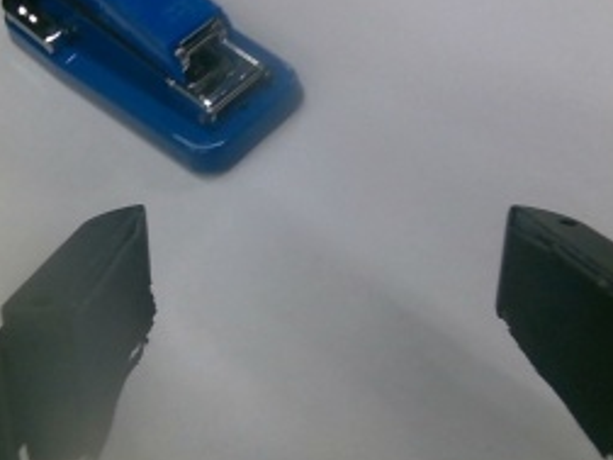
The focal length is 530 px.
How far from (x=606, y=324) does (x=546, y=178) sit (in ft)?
0.31

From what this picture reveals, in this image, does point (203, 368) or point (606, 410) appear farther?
point (203, 368)

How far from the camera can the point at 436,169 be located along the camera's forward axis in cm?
16.4

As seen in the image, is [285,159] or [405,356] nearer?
[405,356]

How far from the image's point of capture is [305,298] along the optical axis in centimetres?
14.7

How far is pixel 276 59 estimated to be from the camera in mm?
178

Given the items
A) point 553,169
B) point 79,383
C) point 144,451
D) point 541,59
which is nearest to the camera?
point 79,383

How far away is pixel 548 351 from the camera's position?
0.282ft

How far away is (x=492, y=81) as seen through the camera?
0.586 feet

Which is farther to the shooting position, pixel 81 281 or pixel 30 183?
pixel 30 183

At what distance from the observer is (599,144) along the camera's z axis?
0.16 metres

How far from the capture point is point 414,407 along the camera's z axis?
0.431 ft

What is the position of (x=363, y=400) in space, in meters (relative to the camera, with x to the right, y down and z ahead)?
(0.014, 0.042, 0.133)

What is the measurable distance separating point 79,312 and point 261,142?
0.387ft

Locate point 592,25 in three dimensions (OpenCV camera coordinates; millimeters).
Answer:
(100, -72, 187)

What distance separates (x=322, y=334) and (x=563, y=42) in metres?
0.13

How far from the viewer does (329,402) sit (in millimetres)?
133

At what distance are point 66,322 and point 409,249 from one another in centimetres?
10.6

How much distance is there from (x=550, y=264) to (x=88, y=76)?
166 millimetres

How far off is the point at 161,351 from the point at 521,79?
0.14 meters

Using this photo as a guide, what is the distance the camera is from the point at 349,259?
152 millimetres

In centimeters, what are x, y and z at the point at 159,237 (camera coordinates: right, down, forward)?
(-4.5, 0.2, 16.1)

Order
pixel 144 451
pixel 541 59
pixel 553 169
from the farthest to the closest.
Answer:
pixel 541 59 > pixel 553 169 > pixel 144 451
